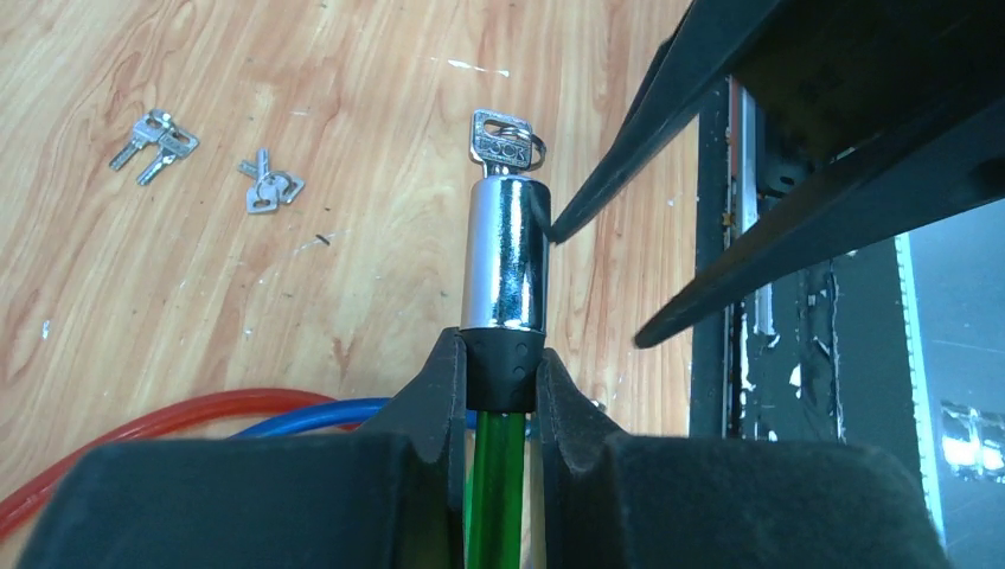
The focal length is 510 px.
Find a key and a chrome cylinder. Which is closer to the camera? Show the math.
Key: at (152, 125), depth: about 30.4 cm
Chrome cylinder: at (504, 301), depth: about 12.1 cm
Compare the depths: 12.1 < 30.4
Closer to the camera: chrome cylinder
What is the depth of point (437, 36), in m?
0.362
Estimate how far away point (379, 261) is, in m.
0.301
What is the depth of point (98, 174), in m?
0.292
